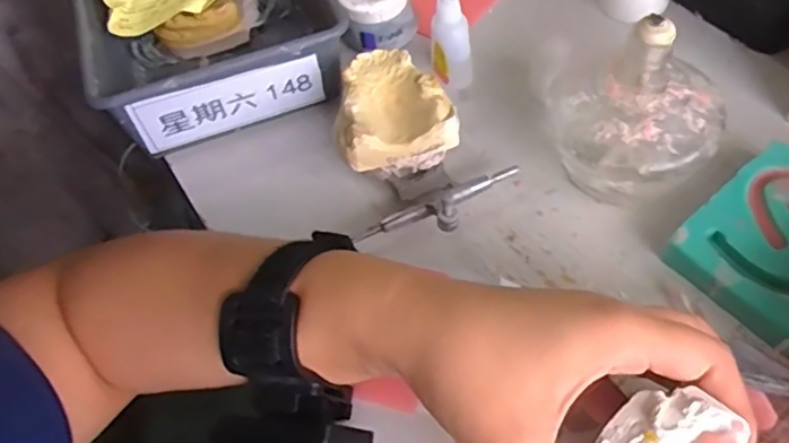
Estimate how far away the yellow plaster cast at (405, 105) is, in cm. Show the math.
Edges: (398, 49), (398, 176)
Physical span ≈ 7.6 cm
Span in the image = 176 − 49 = 127 px
Focal length ≈ 640 px
Depth = focal length × physical span ÷ span in the image = 640 × 7.6 ÷ 127 = 38.3 cm
